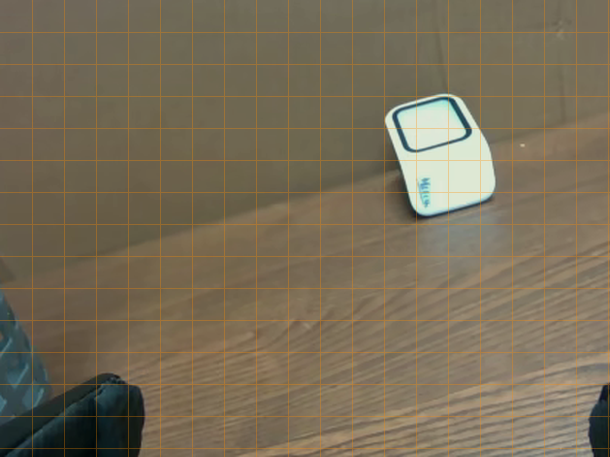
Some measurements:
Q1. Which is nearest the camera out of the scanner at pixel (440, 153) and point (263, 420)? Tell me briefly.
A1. Point (263, 420) sits closer.

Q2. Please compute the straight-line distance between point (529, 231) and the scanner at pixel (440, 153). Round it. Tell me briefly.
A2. About 12cm.

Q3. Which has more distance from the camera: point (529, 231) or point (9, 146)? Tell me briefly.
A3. Looks like point (9, 146).

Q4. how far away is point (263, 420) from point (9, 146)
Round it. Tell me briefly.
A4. roughly 51cm

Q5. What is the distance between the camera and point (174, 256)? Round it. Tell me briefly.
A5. About 60cm from the camera.

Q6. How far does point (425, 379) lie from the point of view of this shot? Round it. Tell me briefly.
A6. It's roughly 31cm from the lens.

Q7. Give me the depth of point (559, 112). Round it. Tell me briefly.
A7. 59cm, roughly.

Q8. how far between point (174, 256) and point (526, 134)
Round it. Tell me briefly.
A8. I get 47cm.

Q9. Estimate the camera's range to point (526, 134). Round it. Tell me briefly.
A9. I'd say 59cm.

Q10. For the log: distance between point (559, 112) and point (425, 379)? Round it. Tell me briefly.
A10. My estimate is 45cm.

